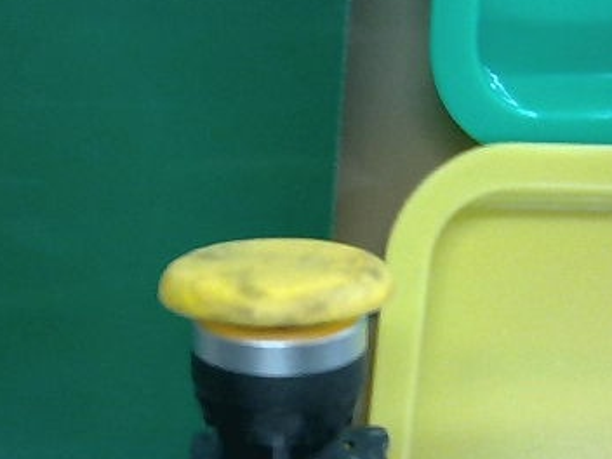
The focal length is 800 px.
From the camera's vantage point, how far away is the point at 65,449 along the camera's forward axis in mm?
212

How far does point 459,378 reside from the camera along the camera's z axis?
0.288m

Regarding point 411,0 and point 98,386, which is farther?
point 411,0

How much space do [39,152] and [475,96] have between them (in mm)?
134

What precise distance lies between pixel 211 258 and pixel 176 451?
97 mm

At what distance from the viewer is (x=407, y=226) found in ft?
0.834

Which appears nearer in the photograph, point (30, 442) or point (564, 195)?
point (30, 442)

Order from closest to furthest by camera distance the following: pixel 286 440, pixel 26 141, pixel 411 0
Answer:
pixel 286 440
pixel 26 141
pixel 411 0

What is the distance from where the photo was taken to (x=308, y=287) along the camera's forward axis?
0.426ft

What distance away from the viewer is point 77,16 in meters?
0.193

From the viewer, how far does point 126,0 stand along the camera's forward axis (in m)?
0.194

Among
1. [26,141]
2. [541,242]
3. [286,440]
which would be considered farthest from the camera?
[541,242]

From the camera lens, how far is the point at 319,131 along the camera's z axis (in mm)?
211

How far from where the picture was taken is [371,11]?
0.258m

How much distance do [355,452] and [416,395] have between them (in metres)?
0.144

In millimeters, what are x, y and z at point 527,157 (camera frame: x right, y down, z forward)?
(68, -22, 258)

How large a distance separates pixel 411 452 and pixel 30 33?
0.622 ft

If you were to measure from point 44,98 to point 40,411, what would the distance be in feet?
0.272

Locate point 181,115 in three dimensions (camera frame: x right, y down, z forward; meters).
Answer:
(-0.032, -0.029, 0.202)

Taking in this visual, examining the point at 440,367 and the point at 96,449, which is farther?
the point at 440,367

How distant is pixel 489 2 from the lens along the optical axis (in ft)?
0.893

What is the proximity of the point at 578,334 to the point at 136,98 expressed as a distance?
182mm

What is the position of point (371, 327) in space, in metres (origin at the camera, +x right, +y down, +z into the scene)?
(0.021, 0.032, 0.266)
